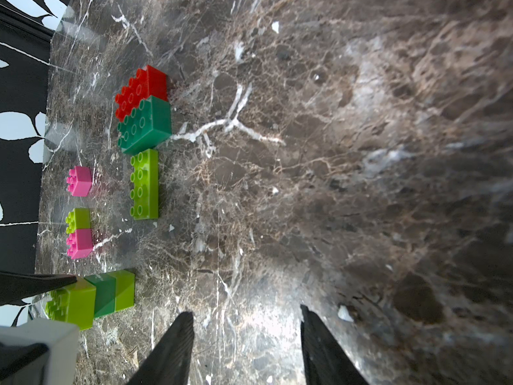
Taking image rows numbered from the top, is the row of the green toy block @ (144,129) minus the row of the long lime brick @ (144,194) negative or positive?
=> Negative.
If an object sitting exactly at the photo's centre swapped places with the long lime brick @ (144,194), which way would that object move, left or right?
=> Left.
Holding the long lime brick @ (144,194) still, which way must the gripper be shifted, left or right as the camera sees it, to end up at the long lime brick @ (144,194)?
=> Left.
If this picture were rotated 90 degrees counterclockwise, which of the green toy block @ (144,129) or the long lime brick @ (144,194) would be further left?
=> The green toy block.
